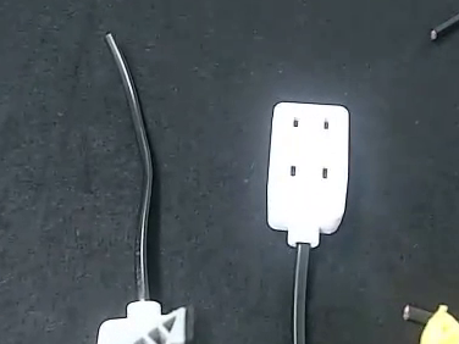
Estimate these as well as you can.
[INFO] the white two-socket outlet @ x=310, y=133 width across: 2.9 cm
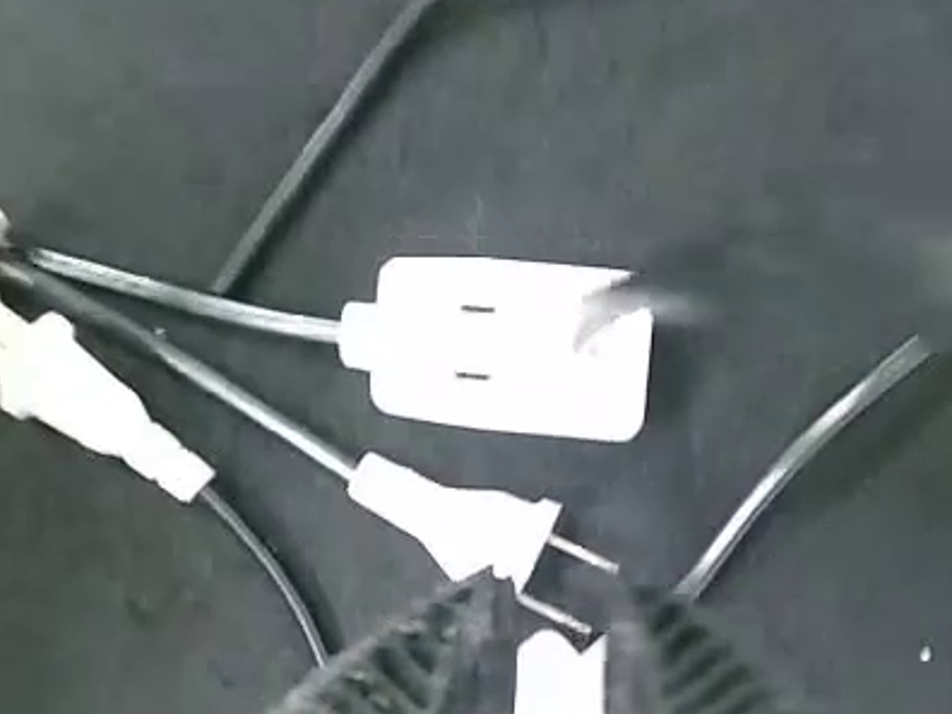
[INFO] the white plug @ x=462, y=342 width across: 3.2 cm
